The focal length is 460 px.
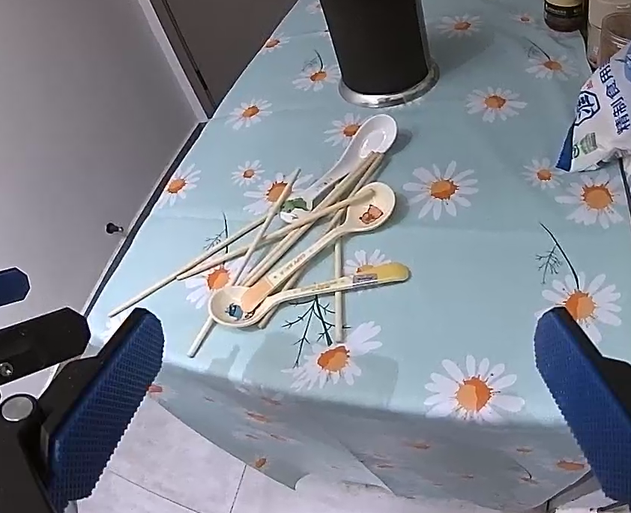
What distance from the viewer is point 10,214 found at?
1.290 m

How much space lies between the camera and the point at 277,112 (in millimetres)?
530

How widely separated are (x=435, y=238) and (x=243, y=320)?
0.164 m

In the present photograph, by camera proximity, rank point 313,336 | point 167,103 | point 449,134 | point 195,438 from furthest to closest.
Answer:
point 167,103
point 195,438
point 449,134
point 313,336

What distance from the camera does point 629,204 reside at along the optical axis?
0.315 m

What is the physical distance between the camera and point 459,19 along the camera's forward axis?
553mm

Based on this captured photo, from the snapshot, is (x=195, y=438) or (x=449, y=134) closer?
(x=449, y=134)

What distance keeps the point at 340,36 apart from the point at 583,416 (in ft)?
1.455

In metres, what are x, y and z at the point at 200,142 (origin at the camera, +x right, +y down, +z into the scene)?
(-0.142, -0.135, 0.539)

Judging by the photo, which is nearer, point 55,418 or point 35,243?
point 55,418

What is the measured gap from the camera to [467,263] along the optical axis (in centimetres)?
33.5

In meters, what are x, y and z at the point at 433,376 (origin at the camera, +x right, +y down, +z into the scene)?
(0.076, 0.081, 0.292)

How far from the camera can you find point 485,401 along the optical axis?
270mm

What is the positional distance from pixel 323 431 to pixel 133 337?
0.325 meters

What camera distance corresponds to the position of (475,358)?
29.0cm

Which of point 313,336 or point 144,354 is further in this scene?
point 313,336

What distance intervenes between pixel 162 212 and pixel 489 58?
41.5 centimetres

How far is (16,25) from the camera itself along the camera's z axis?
1149 millimetres

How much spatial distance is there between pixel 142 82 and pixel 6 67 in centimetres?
67.1

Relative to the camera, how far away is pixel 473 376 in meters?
0.283

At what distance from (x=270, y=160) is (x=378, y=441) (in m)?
0.299

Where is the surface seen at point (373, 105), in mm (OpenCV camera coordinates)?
(63, -164, 482)

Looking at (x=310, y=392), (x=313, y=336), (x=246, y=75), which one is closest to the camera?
(x=310, y=392)
